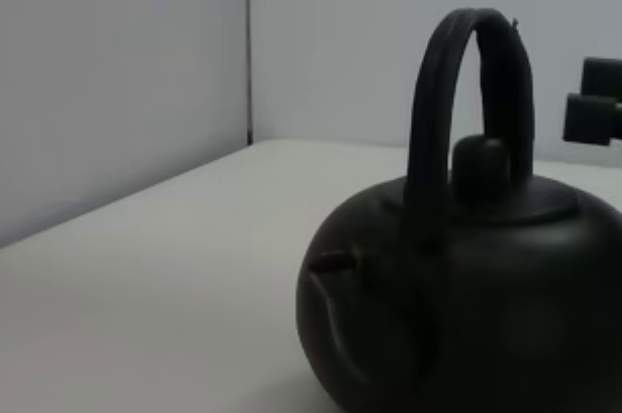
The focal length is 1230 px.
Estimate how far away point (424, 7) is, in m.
0.917
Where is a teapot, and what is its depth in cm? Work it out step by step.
Position in the image: (485, 304)
Endpoints: (308, 355), (583, 190)
Apparent span = √((583 - 308)² + (355 - 190)²) = 321 px
Physical span ≈ 11.6 cm
Distance from the camera = focal length × physical span / apparent span = 1230 × 11.6 / 321 = 44.4 cm
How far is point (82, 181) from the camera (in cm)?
79.6
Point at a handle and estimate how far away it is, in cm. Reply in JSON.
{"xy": [507, 75], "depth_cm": 46.7}
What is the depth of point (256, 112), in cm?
100.0
